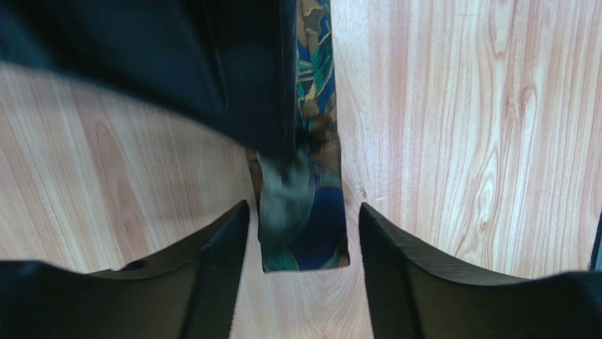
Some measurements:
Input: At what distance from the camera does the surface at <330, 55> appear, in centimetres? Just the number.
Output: 13.4
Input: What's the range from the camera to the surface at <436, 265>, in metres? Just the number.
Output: 0.076
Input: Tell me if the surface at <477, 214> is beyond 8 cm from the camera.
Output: Yes
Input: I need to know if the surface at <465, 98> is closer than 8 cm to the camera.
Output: No
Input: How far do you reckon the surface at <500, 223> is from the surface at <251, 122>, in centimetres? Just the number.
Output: 15.9
